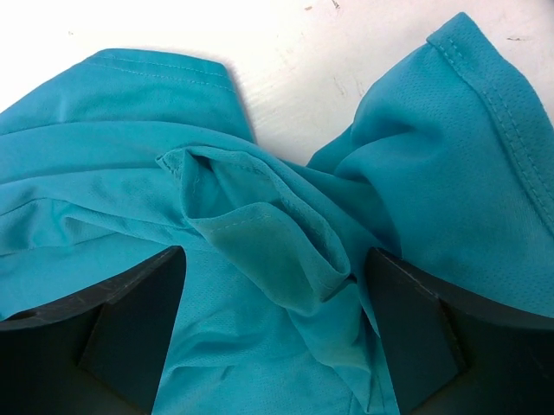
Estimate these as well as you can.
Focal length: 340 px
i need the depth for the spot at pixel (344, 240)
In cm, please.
15.0 centimeters
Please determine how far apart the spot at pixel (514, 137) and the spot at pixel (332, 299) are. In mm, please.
98 millimeters
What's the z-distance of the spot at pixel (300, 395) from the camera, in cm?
19.9 centimeters
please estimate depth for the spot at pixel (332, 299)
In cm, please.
16.0 centimeters
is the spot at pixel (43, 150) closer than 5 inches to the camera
no
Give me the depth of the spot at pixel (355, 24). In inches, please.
8.2 inches
